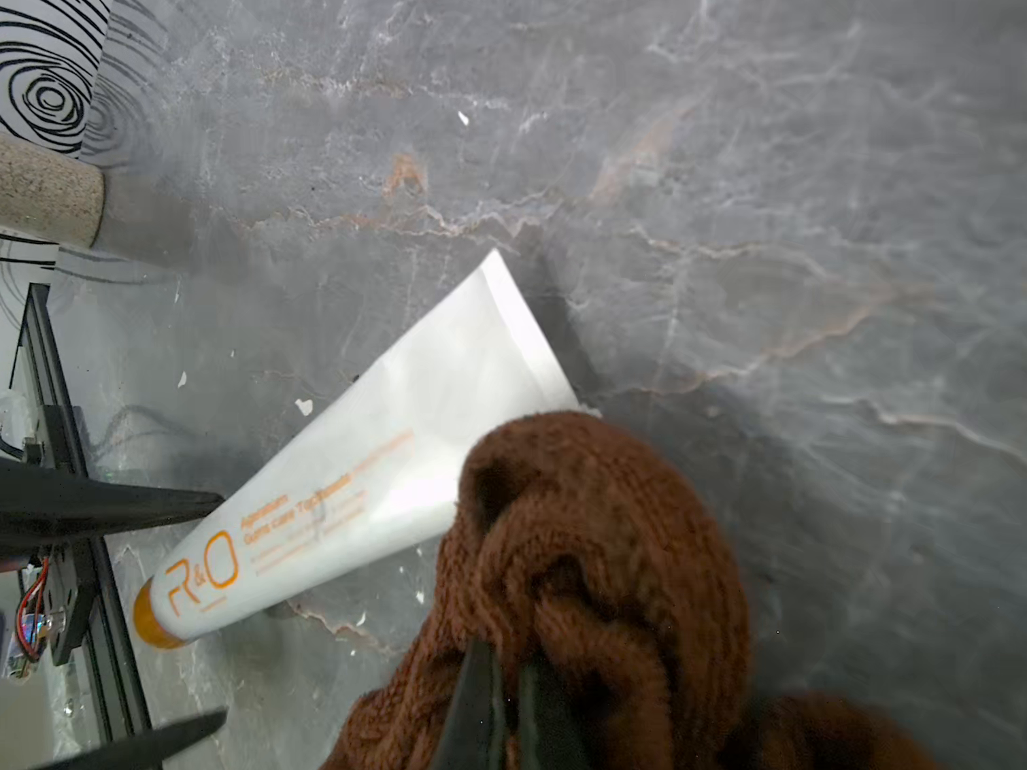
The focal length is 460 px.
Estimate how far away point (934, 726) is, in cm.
6.4
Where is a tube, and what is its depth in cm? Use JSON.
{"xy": [355, 492], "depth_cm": 11.3}
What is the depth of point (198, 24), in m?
0.265
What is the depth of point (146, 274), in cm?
28.3
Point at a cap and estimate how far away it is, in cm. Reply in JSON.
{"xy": [151, 631], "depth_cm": 15.1}
